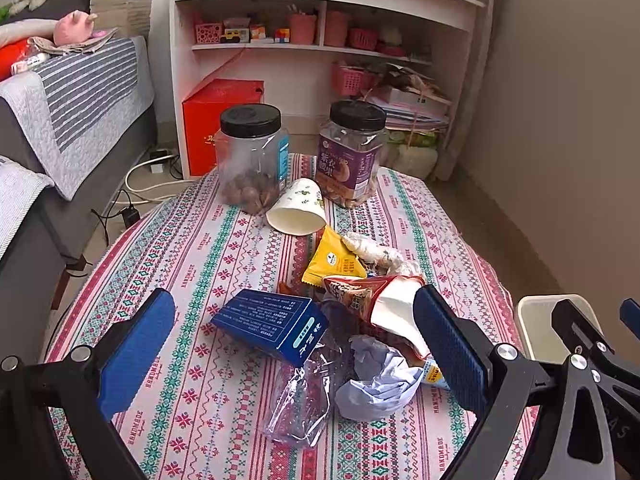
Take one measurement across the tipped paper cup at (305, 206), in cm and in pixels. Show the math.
Physical size ≈ 8.6 cm
Edges: (282, 232), (320, 191)
Size in the image = √((320 - 282)² + (232 - 191)²) = 56 px
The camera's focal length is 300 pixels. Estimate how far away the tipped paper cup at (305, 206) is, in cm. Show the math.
Distance from the camera = focal length × physical size / size in the image = 300 × 8.6 / 56 = 46.1 cm
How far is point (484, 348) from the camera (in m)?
0.065
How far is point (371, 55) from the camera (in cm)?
102.6
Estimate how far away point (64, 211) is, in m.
0.572
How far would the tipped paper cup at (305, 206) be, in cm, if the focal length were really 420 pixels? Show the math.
Distance from the camera = focal length × physical size / size in the image = 420 × 8.6 / 56 = 64.5 cm
